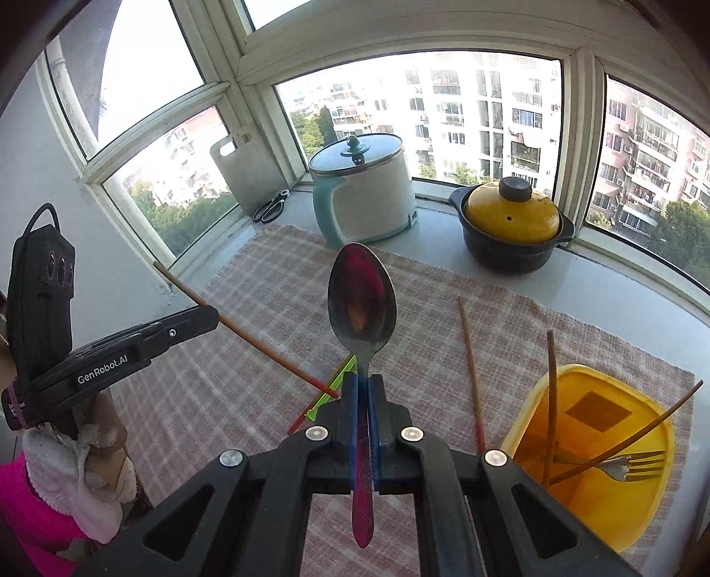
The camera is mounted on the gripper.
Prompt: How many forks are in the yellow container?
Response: One

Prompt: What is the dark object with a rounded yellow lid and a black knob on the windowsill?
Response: A cooking pot

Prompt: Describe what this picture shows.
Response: A gripper holds a metal spoon above a checkered cloth by a window, with chopsticks, a yellow container holding a fork, a lidded pot, a white appliance and another hand-held gripper around it.

Prompt: How far away does the spoon at (362, 302) sit from the point where this was shot (inches)? Just the number.
Response: 4.8

